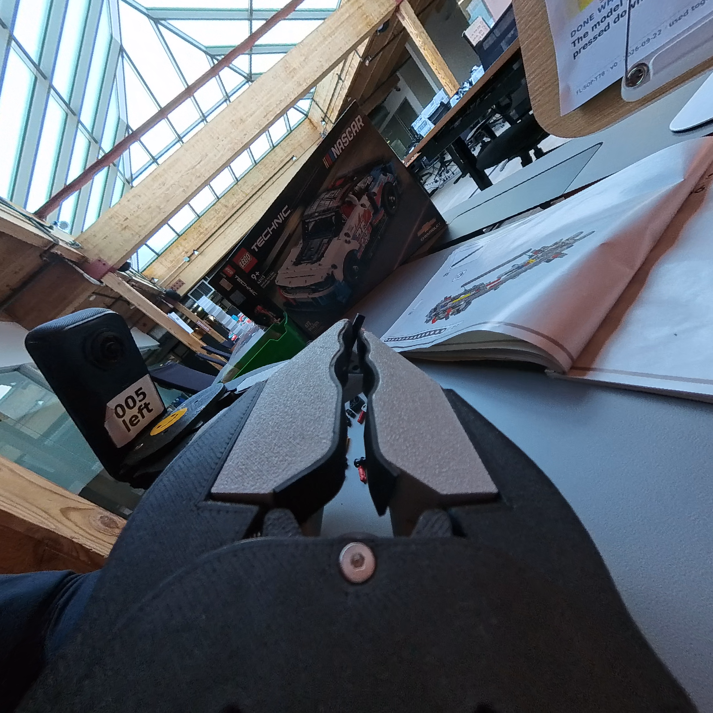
distance from camera to pixel 325,586 (inches):
1.8
pixel 222,132 depth (from camera) (inches):
186.4
farther one between pixel 263,271 and pixel 488,508:
pixel 263,271
depth at pixel 34,341 (inches):
6.0
3D dist pixel 349,454 to pixel 325,586 (inches):
9.3
greater camera distance (pixel 349,454, pixel 552,166):
pixel 552,166
est. distance pixel 34,341 to pixel 488,508 (inches):
8.5
